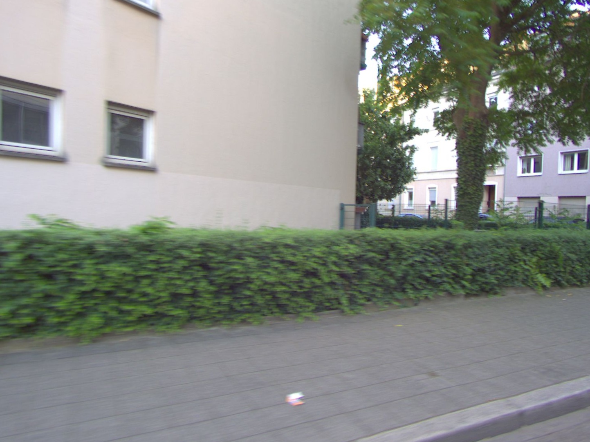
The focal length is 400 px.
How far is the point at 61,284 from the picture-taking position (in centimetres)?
403

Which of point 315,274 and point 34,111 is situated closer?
point 315,274

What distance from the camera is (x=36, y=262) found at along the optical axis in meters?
3.91

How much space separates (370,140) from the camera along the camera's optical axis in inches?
771

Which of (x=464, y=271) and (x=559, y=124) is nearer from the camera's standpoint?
(x=464, y=271)

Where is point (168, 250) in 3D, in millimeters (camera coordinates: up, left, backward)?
(-313, 1411, -4462)

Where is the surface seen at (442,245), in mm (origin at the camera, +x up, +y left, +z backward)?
(-376, -2359, -6488)

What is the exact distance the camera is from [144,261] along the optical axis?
14.2ft

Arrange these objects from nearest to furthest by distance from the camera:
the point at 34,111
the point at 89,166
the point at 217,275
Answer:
1. the point at 217,275
2. the point at 89,166
3. the point at 34,111

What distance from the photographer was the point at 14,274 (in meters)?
3.81

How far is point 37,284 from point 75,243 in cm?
52

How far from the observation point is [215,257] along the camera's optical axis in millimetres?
4627

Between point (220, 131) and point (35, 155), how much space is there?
11.9ft

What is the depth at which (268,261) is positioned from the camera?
194 inches

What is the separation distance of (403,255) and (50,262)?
453 centimetres

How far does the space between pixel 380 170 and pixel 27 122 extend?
52.2 feet

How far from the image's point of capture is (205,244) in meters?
4.60

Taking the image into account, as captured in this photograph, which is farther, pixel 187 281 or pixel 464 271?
pixel 464 271

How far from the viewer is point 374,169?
20.9m

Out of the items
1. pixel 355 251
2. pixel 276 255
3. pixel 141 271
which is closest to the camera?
pixel 141 271

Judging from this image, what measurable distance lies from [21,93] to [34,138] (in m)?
1.47

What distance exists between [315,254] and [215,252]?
4.42 feet

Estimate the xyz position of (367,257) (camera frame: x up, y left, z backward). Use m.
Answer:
(-0.50, -1.05, -5.81)
